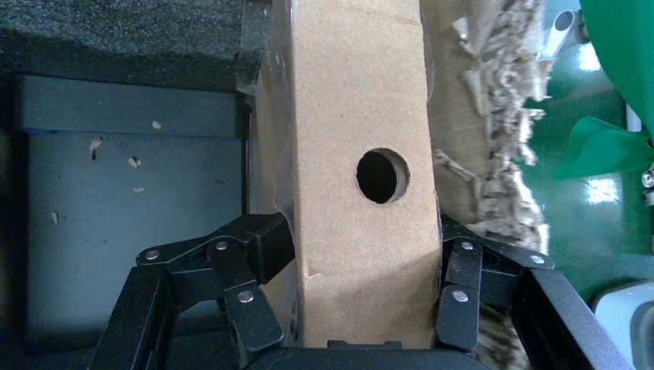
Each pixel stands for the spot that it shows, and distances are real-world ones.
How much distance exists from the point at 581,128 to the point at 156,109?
29.00 inches

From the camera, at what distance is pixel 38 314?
0.251 metres

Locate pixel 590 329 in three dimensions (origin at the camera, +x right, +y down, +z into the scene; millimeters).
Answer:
(63, 34, 81)

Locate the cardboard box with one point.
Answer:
[359, 169]

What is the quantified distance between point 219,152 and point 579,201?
164.5 centimetres

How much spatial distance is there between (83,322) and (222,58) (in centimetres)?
23.0

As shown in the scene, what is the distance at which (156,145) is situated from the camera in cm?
27.4

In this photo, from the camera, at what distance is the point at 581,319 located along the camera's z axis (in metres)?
0.084

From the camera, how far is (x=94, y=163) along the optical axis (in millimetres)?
261

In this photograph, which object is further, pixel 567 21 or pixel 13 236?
pixel 567 21

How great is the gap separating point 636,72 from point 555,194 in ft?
3.179

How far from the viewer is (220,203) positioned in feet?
0.958

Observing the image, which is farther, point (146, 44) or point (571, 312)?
point (146, 44)

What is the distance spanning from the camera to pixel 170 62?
235 mm

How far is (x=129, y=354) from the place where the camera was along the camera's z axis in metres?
0.073

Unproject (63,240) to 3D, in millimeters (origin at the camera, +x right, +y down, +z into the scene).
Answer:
(-204, 40, 256)

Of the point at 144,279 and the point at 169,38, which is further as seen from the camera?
the point at 169,38

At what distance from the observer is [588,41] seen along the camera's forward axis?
2.303 ft
